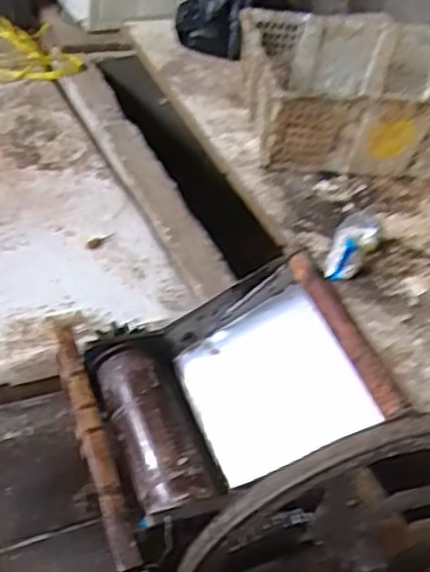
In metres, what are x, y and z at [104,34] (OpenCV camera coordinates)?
(-0.266, -0.602, 1.622)

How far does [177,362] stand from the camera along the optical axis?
1.987 feet

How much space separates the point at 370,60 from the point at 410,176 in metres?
0.310

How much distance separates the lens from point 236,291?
23.21 inches

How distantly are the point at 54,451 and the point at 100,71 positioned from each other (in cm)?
97.7

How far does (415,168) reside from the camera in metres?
1.313

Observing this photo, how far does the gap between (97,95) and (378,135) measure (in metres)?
0.588

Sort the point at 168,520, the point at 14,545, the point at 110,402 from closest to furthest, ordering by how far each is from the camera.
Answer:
the point at 168,520
the point at 110,402
the point at 14,545

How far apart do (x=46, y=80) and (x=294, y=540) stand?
1241 millimetres

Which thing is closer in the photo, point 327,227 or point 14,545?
point 14,545

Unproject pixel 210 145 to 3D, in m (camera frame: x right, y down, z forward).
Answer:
(-0.010, -0.263, 1.279)

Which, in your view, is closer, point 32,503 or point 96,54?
point 32,503

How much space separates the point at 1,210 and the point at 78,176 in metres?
0.177

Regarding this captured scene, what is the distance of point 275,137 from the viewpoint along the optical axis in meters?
1.226

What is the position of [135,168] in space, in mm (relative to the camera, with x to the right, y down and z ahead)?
(-150, -221, 1269)

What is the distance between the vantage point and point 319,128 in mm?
1211

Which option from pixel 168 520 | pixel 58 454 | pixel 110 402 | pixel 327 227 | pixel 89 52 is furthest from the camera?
pixel 89 52

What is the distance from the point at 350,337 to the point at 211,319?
5.20 inches

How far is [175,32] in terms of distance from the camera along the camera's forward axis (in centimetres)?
163.5

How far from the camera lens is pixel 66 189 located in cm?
118.0

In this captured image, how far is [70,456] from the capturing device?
0.760 m

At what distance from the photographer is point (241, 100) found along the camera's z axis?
4.607 feet

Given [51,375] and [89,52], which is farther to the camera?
[89,52]
